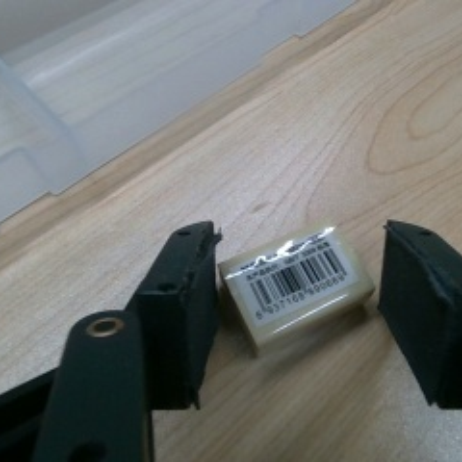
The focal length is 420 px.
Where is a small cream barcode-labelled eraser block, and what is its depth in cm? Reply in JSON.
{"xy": [297, 280], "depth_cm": 10.2}
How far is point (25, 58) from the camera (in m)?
0.15
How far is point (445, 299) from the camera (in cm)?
6.8
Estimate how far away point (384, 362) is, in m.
0.10
